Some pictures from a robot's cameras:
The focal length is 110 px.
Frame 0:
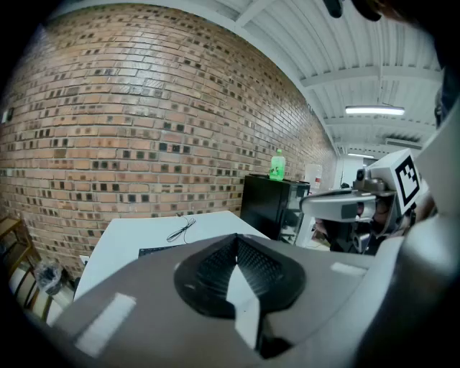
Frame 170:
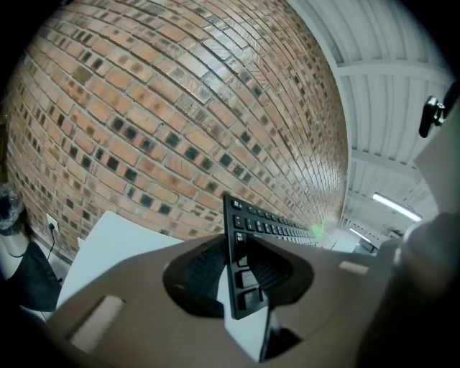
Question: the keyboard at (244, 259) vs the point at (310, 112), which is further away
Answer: the point at (310, 112)

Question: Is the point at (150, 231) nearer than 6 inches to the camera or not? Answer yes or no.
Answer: no

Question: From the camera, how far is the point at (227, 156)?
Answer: approx. 16.4 inches

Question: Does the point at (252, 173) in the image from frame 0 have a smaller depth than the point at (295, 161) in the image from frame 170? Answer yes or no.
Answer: no

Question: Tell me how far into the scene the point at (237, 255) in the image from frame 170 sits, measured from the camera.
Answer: approx. 3.8 inches

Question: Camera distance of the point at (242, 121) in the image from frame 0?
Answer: approx. 31.0 inches

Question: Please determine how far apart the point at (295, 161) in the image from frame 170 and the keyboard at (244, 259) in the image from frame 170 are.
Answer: approx. 26.0 inches

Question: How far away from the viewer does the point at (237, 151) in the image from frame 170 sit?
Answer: approx. 16.7 inches

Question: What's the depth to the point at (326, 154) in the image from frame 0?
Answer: approx. 100.9 inches

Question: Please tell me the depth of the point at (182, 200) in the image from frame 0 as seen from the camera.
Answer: approx. 25.4 inches

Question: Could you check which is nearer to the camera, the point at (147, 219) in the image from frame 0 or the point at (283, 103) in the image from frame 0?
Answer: the point at (147, 219) in the image from frame 0

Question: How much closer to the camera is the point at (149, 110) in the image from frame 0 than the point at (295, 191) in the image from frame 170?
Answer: 10.9 inches

